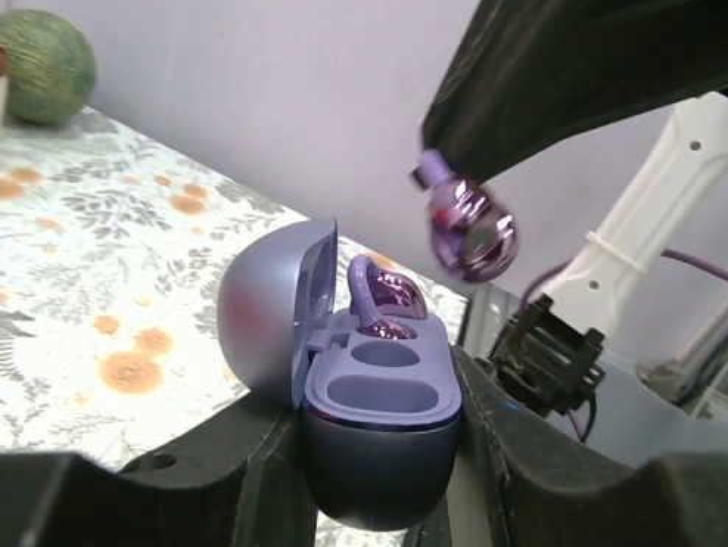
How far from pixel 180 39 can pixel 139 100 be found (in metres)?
0.11

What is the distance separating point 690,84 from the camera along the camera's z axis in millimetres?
124

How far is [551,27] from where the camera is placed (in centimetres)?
10.2

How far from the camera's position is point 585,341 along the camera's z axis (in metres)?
0.44

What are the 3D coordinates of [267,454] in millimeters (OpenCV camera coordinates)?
(-13, 25, 79)

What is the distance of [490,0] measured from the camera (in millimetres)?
108

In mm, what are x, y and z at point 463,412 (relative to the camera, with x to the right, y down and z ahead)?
(17, 24, 99)

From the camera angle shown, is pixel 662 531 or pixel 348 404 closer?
pixel 662 531

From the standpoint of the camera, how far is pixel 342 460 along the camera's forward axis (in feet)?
0.29

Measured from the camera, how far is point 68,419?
38.6 cm

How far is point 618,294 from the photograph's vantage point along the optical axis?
0.43 meters

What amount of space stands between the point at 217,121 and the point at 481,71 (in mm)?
736

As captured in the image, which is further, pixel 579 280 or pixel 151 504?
pixel 579 280

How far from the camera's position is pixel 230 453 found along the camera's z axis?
78 millimetres

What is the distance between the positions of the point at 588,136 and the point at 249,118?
0.43 metres

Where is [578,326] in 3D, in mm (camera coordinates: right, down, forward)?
(168, 41, 444)

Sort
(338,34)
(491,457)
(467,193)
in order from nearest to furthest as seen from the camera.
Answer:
(491,457) → (467,193) → (338,34)

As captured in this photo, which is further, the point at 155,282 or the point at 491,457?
the point at 155,282

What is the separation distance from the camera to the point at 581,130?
0.406 ft

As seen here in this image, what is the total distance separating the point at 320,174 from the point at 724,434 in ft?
2.05

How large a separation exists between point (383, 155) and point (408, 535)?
0.48 metres

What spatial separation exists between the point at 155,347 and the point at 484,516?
0.43 meters

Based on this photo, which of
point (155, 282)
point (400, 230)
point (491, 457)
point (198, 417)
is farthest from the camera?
point (400, 230)
